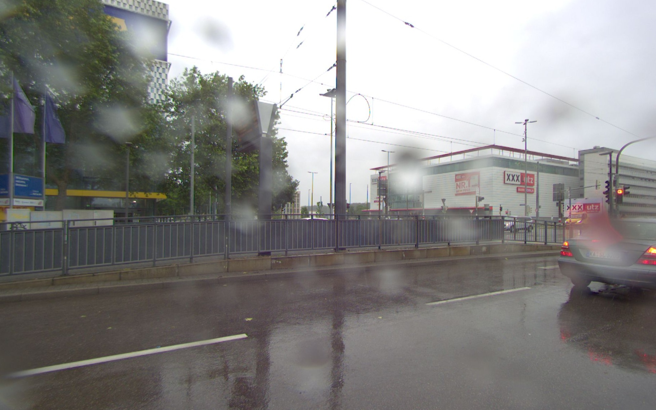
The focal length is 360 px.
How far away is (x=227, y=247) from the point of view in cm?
783

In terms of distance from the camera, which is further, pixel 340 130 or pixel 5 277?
pixel 340 130

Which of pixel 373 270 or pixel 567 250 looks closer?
pixel 567 250

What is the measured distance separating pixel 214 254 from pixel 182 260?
0.81 m

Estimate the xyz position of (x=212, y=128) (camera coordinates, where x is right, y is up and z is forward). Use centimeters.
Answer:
(-1170, 738, 3612)

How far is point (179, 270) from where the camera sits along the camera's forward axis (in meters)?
7.21

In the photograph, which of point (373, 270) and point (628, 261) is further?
point (373, 270)

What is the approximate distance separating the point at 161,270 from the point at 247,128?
381 cm

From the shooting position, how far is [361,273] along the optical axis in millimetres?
8879

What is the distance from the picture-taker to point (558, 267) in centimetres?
674

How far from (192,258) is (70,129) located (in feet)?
106

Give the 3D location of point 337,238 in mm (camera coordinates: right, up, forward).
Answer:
(254, -830, 9275)

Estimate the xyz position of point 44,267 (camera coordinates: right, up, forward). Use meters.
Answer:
(-4.92, -1.04, 6.21)

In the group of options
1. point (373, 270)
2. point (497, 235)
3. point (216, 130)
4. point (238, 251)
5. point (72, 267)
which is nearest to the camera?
point (72, 267)

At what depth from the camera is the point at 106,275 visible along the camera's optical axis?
6.52 m

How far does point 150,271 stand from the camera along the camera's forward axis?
691cm

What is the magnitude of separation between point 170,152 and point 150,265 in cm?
3257

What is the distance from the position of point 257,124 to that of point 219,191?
105 ft

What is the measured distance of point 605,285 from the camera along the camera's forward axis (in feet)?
20.2

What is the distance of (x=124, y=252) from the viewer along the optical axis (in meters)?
6.83

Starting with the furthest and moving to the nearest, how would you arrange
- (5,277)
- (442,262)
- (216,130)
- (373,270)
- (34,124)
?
1. (216,130)
2. (34,124)
3. (442,262)
4. (373,270)
5. (5,277)

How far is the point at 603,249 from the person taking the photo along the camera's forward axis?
6280mm

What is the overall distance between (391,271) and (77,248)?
23.4 ft
